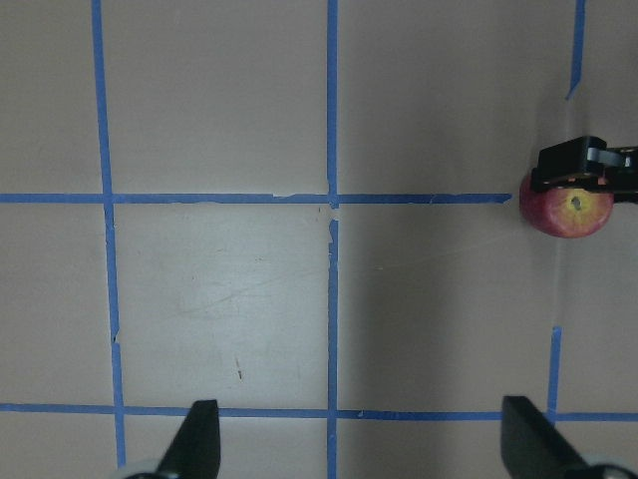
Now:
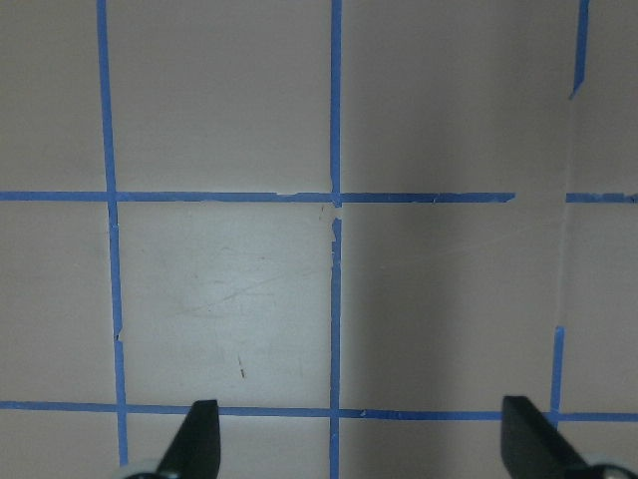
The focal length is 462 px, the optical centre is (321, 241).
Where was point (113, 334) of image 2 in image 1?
[110, 336]
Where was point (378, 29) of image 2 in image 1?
[374, 30]
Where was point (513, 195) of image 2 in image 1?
[510, 195]
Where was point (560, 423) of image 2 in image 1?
[558, 423]
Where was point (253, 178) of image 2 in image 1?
[250, 179]
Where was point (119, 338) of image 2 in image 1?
[116, 340]
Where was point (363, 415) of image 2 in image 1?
[361, 416]
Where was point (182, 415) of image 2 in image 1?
[181, 416]
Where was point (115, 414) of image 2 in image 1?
[112, 416]
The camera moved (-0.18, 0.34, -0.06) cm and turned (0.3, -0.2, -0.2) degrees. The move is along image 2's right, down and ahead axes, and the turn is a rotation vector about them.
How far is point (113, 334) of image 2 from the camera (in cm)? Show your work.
Match in image 1: (110, 336)
Lens distortion: small
Corrected for the turn = (110, 336) rotated by (-0.3, 0.2, 0.2) degrees = (111, 338)
Parallax in y = 338 - 334 = 4 px, too small to triangulate
Estimated depth ≈ 51.1 cm
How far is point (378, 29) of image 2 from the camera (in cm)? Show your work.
Match in image 1: (374, 30)
Lens distortion: small
Corrected for the turn = (374, 30) rotated by (-0.3, 0.2, 0.2) degrees = (376, 33)
Parallax in y = 33 - 29 = 4 px, too small to triangulate
Estimated depth ≈ 46.2 cm
